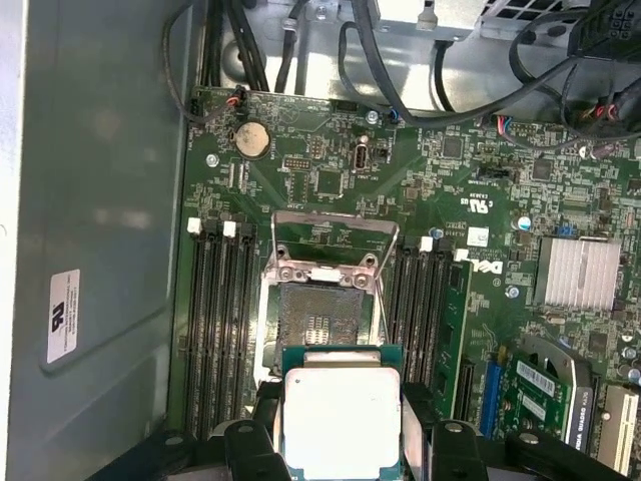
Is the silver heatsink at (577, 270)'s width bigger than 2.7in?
no
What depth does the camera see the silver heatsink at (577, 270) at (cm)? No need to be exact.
24cm
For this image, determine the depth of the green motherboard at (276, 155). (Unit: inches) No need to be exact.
10in
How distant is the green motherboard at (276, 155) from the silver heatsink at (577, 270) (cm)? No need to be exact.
20cm
